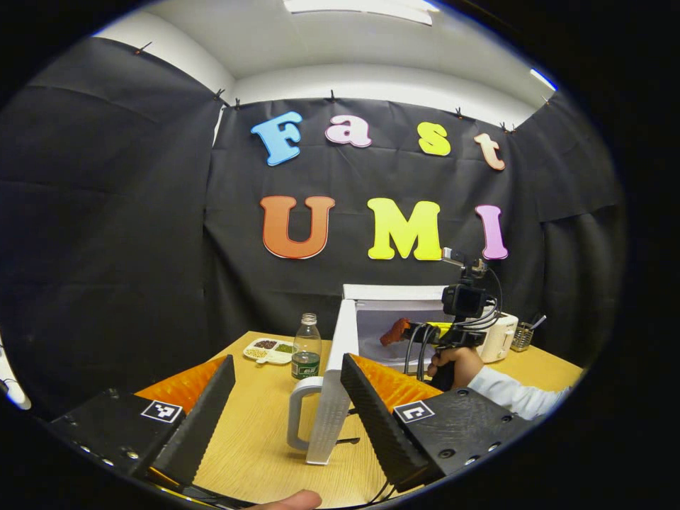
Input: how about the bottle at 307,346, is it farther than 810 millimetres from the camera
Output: No.
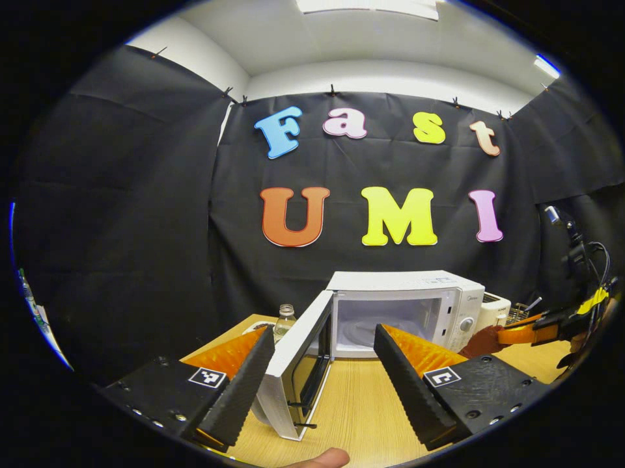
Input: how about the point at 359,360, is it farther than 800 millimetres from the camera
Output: No.
